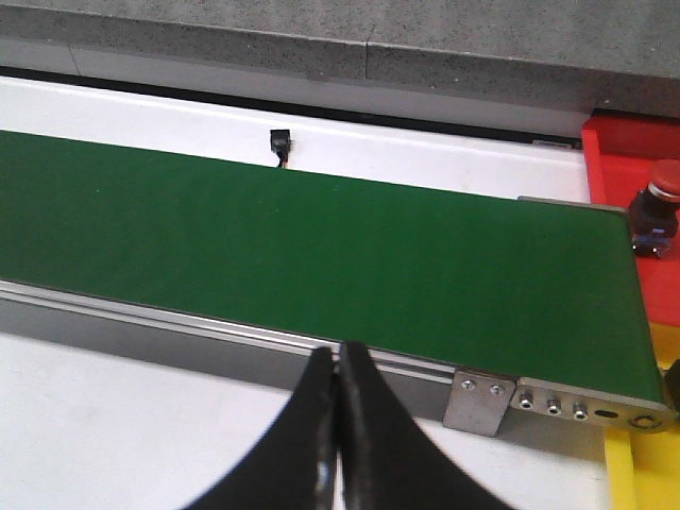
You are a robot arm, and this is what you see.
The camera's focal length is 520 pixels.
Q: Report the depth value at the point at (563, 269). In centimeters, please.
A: 34.1 centimeters
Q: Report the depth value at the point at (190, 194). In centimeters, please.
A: 39.6 centimeters
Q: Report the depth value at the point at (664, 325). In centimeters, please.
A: 35.4 centimeters
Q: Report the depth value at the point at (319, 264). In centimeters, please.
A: 34.7 centimeters
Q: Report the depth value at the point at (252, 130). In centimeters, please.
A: 57.5 centimeters
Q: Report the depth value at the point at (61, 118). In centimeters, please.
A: 59.9 centimeters
